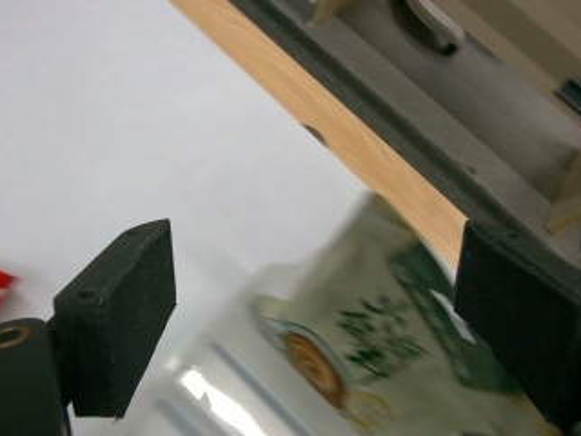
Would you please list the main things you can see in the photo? Black gripper fingers, a beige-green packet, clear shiny plastic, a white table, part of something red
So how far is the surface at (138, 168) from the blurred green packet located at (351, 355)? Round it. Spell it out. nine inches
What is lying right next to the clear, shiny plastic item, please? A beige and green packet
Could you estimate how far the surface at (106, 40) is from the camera? Round it. Spell it out. fifteen inches
Say whether the blurred green packet located at (351, 355) is located less than 6 inches from the camera that shot this. no
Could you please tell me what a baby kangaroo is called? A joey
is the surface at (514, 99) further away than 42 inches from cam yes
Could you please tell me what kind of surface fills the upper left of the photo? A white tabletop with a wood-coloured edge
